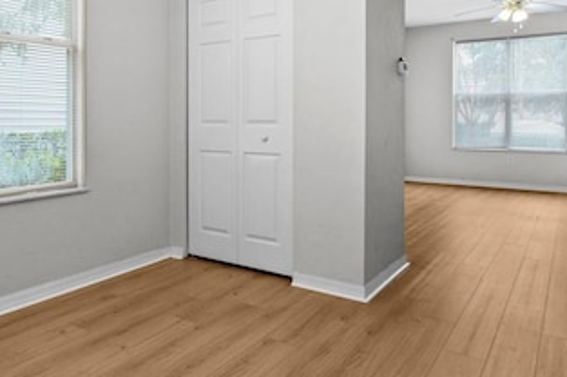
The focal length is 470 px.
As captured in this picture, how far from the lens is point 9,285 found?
2.74 metres

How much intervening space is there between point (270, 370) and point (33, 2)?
2.55m

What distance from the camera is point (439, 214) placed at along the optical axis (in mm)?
6114

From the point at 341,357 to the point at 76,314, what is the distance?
1.52 metres

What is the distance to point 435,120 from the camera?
8.95m

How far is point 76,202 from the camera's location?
3.10 m

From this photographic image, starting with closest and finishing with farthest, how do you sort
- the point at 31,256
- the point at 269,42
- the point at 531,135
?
the point at 31,256
the point at 269,42
the point at 531,135

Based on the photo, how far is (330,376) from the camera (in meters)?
2.32

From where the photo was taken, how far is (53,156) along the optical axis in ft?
9.81

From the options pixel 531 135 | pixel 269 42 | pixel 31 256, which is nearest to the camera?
pixel 31 256

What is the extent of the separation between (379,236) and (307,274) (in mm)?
558

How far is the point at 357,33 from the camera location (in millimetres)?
2978

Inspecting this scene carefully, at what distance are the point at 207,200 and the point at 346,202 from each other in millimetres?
1216

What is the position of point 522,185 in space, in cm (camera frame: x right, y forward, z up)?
(382, 842, 13)

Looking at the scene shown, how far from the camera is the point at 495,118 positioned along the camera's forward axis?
849 cm

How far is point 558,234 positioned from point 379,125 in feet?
9.80

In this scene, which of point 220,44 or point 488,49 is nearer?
point 220,44

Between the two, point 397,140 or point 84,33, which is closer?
point 84,33

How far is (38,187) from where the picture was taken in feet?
9.51

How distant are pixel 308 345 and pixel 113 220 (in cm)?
170

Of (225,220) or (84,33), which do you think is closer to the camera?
(84,33)

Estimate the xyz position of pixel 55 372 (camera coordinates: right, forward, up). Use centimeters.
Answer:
(-106, 216, -83)

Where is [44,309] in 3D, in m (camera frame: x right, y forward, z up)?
(-1.47, 2.80, -0.73)
